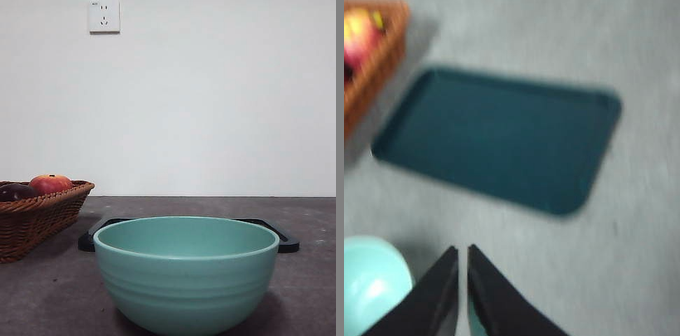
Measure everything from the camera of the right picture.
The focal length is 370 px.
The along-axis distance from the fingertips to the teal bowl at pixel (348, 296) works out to 200 millimetres.
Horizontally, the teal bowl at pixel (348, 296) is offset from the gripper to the left.
